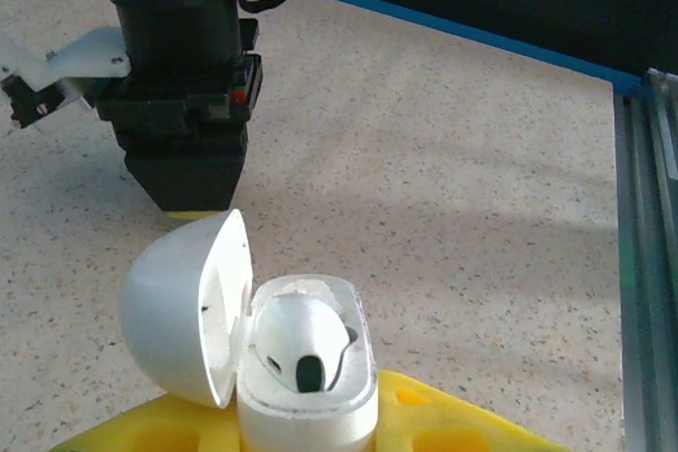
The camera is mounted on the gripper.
Question: Would you be wrong to say the white egg-shaped plastic charging case at (188, 308) is in neither the centre nor the left of the picture?
Answer: yes

Question: If the hand sits mid-frame, which side of it, right or left, has more room to spare because of the white egg-shaped plastic charging case at (188, 308)?
Answer: right

